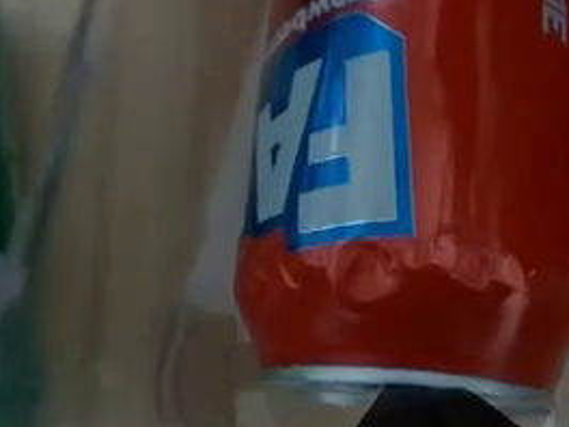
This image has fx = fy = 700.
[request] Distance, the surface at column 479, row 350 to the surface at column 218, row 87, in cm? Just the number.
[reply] 12.2
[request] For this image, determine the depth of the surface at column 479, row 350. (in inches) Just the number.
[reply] 3.8
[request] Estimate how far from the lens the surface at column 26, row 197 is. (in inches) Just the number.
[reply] 7.8
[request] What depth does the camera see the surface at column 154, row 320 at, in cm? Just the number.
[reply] 19.1
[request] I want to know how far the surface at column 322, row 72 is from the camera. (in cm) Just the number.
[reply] 10.9
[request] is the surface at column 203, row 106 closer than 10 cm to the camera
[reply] No.
